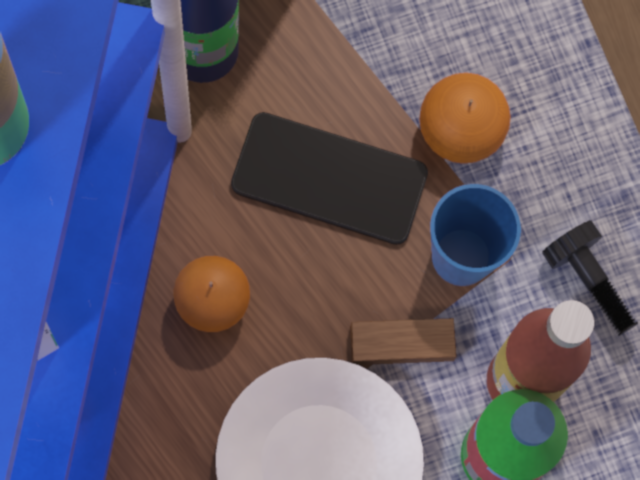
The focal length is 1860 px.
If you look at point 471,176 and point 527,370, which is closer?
point 527,370

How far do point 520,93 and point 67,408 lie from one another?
1.763 feet

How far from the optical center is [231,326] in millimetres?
1477

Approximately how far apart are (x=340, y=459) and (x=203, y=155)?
0.276m

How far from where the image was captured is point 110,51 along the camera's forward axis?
1271 millimetres

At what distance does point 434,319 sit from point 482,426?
146 millimetres

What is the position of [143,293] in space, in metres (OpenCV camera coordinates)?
(-0.142, 0.043, 1.492)

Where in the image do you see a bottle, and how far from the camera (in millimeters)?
(515, 438), 1336 millimeters

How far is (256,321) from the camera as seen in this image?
1504mm

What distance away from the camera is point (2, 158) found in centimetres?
97.5

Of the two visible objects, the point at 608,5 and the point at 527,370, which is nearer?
the point at 527,370

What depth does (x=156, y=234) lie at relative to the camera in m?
1.508

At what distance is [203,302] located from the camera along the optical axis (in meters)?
1.451

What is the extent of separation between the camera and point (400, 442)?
1.471 meters

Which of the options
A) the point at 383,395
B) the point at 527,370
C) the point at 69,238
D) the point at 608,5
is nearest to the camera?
the point at 69,238

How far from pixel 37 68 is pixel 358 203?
0.557 m

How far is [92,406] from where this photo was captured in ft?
4.802

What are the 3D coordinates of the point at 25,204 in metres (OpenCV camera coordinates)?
(-0.156, -0.019, 0.982)
